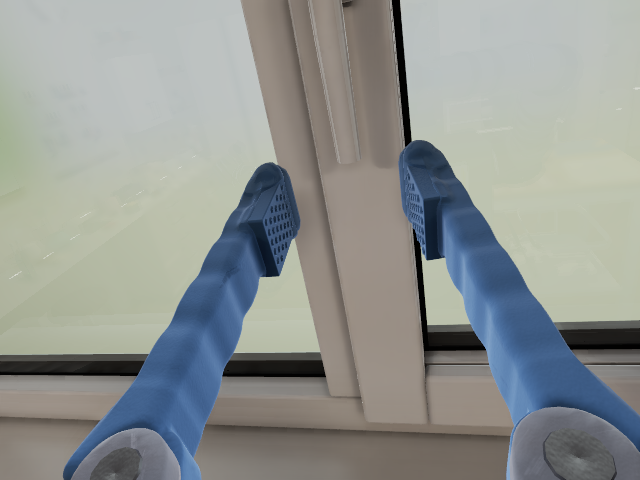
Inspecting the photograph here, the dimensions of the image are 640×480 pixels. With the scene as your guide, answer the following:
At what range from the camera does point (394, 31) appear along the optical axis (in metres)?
0.29

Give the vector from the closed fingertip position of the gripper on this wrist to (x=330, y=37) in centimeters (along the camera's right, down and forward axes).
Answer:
(-0.6, -8.3, 4.2)

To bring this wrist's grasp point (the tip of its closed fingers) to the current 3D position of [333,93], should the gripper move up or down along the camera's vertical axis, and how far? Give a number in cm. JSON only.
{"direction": "up", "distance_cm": 5.9}

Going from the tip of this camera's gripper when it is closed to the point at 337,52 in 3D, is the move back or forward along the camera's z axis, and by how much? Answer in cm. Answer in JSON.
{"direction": "forward", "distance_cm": 4.5}

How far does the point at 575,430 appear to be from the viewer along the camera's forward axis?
6.5 cm

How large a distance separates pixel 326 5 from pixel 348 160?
81mm

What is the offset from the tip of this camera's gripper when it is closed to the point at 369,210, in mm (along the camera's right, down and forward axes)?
(26, -1, 137)

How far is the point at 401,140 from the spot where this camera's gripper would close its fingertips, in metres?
0.13

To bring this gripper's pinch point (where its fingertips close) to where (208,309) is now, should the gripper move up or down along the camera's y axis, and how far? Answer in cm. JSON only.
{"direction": "down", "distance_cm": 4.0}

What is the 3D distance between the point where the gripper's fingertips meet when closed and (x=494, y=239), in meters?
0.07

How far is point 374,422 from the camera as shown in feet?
1.36

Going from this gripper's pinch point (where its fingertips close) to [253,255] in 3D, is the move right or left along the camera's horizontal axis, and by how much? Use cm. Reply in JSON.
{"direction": "left", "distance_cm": 3.4}

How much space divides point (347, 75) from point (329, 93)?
0.01 metres

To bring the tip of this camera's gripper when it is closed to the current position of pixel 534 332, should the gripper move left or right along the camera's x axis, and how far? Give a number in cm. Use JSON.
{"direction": "right", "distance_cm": 3.3}

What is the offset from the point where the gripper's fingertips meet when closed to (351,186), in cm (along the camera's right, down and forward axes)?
(1.2, -1.8, 13.1)

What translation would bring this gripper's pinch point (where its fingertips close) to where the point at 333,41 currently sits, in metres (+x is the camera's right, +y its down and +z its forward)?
(-0.004, -0.082, 0.043)

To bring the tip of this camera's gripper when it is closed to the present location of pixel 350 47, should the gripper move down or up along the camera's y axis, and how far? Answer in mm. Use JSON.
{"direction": "up", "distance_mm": 100}

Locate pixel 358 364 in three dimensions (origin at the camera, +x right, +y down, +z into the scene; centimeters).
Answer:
(3.5, 11.4, 38.3)

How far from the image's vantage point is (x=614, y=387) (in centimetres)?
34.3
